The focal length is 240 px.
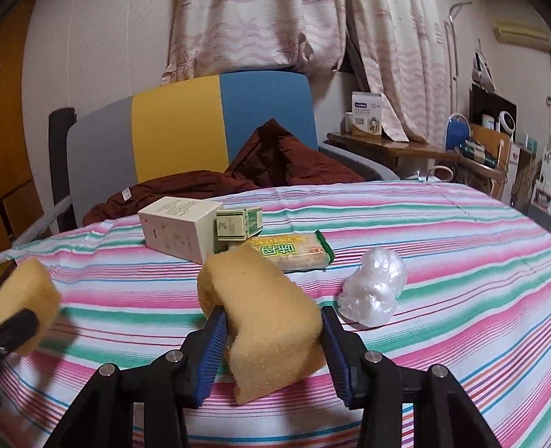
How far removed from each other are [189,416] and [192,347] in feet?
0.222

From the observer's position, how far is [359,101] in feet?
3.232

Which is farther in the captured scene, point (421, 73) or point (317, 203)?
point (421, 73)

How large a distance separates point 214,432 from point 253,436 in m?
0.022

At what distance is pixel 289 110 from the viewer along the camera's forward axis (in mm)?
879

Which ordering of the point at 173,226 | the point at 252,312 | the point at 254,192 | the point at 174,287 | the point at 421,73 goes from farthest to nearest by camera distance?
the point at 421,73
the point at 254,192
the point at 173,226
the point at 174,287
the point at 252,312

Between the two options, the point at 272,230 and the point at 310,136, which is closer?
the point at 272,230

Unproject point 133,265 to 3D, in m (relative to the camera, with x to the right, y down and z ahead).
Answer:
(-0.164, 0.044, 0.234)

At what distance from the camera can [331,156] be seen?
83.3 centimetres

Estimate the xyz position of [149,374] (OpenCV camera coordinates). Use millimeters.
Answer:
(-41, 48, 56)

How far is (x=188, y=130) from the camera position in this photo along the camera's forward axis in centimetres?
81.0

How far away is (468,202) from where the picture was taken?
1.204ft

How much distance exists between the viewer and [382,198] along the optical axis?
37.3cm

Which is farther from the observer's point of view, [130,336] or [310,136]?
[310,136]

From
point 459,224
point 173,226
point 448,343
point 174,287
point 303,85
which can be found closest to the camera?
point 448,343

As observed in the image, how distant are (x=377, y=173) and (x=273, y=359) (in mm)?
609

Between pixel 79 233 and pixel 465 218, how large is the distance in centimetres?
69.5

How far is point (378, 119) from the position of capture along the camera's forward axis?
0.987 m

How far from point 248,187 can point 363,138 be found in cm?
73.8

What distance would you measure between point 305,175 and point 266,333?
0.634 metres

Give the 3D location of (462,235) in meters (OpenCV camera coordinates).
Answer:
(0.270, 0.008, 0.260)

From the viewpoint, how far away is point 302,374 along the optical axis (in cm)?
10.2

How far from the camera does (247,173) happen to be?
776 mm
